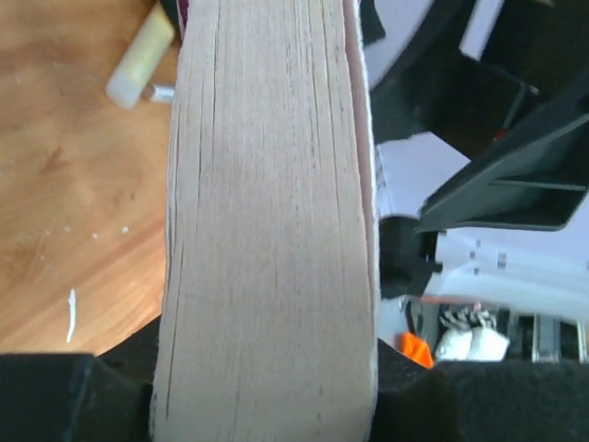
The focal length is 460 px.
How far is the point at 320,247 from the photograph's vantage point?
7.5cm

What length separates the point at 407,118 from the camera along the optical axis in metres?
0.262

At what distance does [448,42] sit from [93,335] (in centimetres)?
22.9

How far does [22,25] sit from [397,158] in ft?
2.131

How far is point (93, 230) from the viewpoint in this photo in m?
0.307

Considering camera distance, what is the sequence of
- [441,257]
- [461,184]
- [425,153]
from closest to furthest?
[461,184] → [441,257] → [425,153]

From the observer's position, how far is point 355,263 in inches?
2.94

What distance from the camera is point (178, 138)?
0.258ft

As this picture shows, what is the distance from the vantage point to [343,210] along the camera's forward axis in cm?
7.6

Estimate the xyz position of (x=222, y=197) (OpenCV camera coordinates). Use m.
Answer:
(-0.012, -0.004, 0.076)

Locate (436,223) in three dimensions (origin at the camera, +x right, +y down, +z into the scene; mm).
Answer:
(61, 1, 202)

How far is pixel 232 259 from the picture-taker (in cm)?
7.4

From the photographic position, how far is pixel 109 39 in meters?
0.326

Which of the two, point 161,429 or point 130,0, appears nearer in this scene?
point 161,429

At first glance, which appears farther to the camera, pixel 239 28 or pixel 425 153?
pixel 425 153

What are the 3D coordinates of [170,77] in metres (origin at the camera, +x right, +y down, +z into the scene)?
(-0.105, -0.120, 0.378)

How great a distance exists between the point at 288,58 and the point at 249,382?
56 millimetres

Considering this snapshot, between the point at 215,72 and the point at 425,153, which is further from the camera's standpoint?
the point at 425,153

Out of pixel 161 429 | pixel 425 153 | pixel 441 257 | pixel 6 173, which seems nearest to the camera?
pixel 161 429

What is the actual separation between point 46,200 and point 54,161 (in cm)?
2.6

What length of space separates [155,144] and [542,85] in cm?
26.8

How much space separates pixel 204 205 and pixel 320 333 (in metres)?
0.028

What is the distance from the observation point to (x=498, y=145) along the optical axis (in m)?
0.195
